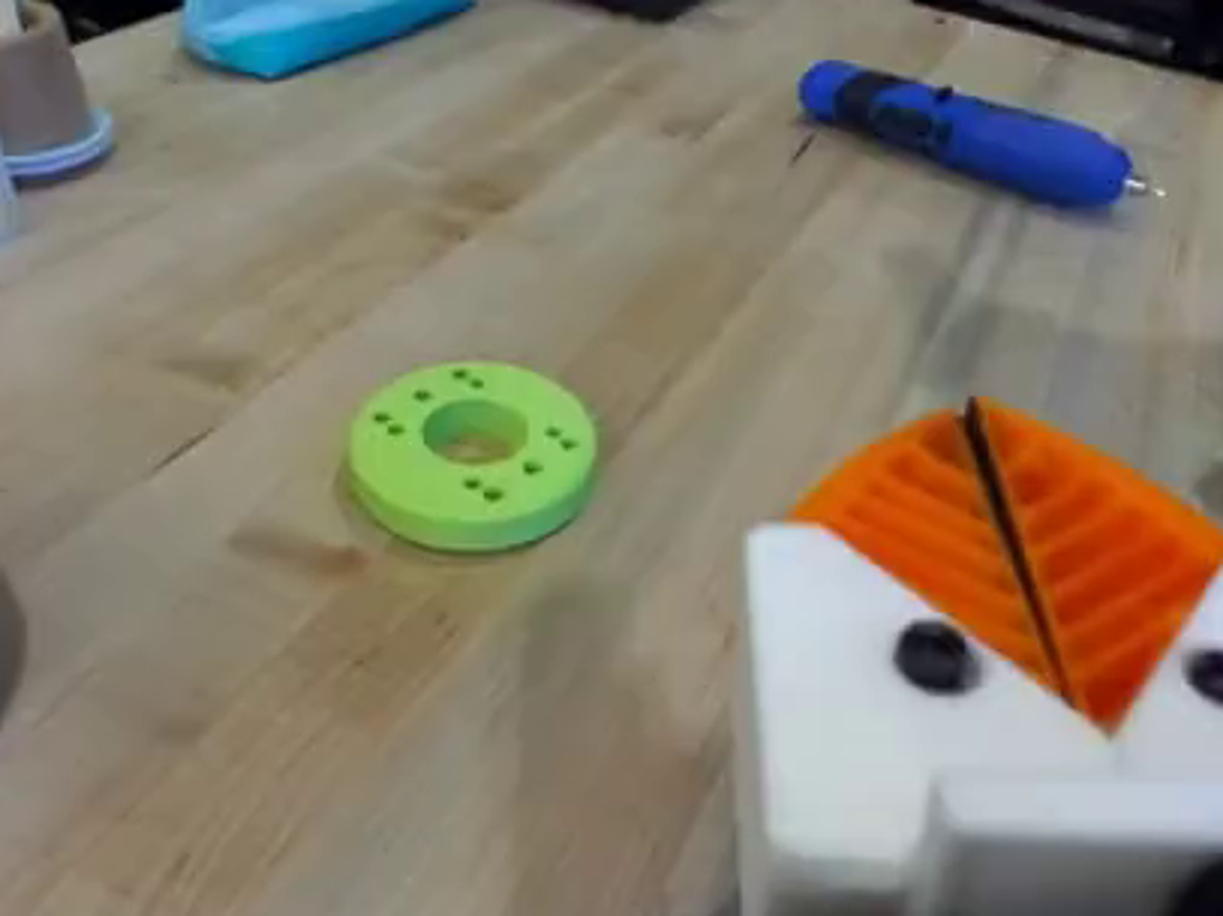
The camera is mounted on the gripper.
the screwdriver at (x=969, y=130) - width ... 43 mm
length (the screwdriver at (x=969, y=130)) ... 225 mm
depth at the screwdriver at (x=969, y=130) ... 649 mm
